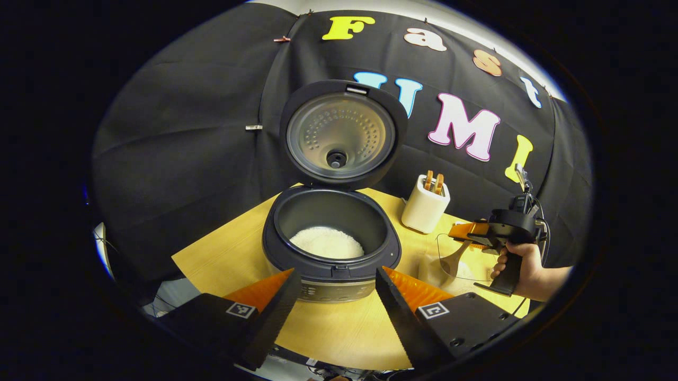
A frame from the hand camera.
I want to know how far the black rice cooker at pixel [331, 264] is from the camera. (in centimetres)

19.6

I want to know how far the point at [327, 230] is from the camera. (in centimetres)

38.2

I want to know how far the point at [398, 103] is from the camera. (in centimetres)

22.5

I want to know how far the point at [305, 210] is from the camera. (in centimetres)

35.2

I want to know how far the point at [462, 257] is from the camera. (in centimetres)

40.5

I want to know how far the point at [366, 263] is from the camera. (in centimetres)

20.6

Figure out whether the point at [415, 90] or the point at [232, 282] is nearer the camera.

point at [232, 282]

